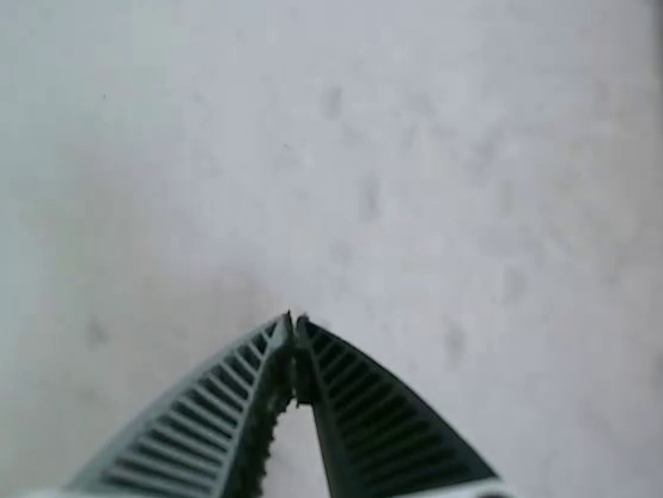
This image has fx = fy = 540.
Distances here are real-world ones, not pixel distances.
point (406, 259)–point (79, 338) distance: 0.096 m
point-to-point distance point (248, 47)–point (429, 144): 0.064 m
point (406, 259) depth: 0.149 m
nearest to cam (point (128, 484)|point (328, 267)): point (128, 484)
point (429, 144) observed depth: 0.154 m
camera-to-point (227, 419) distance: 0.100 m
